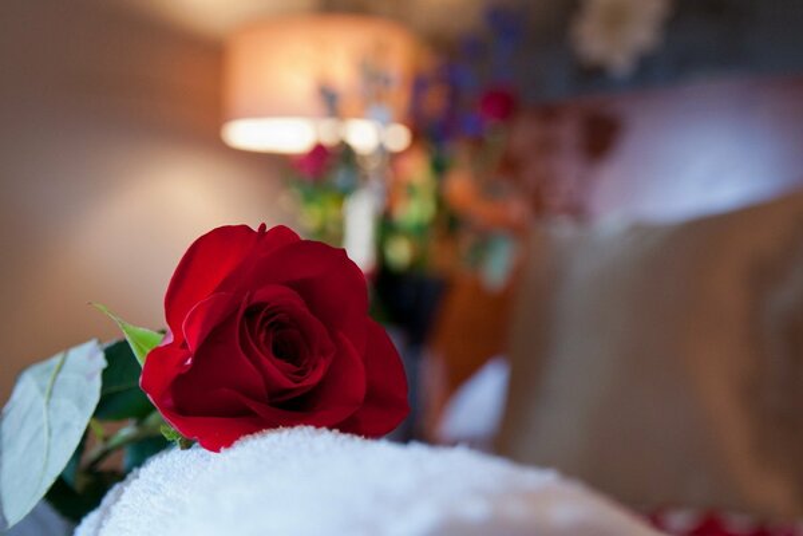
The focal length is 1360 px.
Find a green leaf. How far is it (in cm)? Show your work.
Location: (122, 386)
Opposite edges: (119, 341), (123, 418)
Size in the image = sqrt((123 - 119)^2 + (418 - 341)^2) = 77 px
Actual size: about 3.0 cm
Depth = focal length * actual size / size in the image = 1360 * 3.0 / 77 = 53.0 cm
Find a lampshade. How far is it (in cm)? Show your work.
Location: (313, 66)
Opposite edges: (224, 93), (412, 74)
Size in the image = sqrt((412 - 224)^2 + (93 - 74)^2) = 189 px
Actual size: about 29.0 cm
Depth = focal length * actual size / size in the image = 1360 * 29.0 / 189 = 208.7 cm
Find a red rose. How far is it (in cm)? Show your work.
Location: (271, 341)
Opposite edges: (166, 316), (402, 370)
Size in the image = sqrt((402 - 166)^2 + (370 - 316)^2) = 242 px
Actual size: about 8.2 cm
Depth = focal length * actual size / size in the image = 1360 * 8.2 / 242 = 46.1 cm
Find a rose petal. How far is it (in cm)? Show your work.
Location: (316, 284)
Opposite edges: (261, 256), (367, 311)
Size in the image = sqrt((367 - 261)^2 + (311 - 256)^2) = 119 px
Actual size: about 4.2 cm
Depth = focal length * actual size / size in the image = 1360 * 4.2 / 119 = 48.0 cm
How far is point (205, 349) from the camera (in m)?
0.451
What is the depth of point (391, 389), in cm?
49.1
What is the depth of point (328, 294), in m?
0.478
